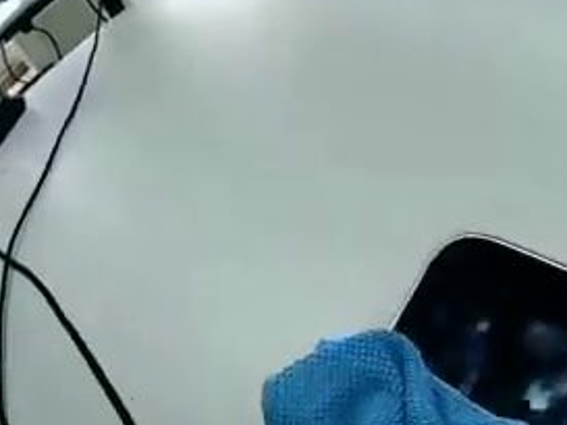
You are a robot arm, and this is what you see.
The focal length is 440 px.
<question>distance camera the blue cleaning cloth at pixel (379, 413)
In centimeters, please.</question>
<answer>Close to 10.2 centimeters.</answer>
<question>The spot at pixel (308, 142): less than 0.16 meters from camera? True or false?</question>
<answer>false</answer>
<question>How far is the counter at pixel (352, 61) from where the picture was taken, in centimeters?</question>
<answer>About 27.2 centimeters.</answer>
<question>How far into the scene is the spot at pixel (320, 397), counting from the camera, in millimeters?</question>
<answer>Roughly 109 millimeters.</answer>
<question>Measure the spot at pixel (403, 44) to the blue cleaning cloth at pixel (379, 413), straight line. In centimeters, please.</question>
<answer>Roughly 24.2 centimeters in a straight line.</answer>
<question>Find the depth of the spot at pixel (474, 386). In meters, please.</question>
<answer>Maybe 0.124 meters.</answer>
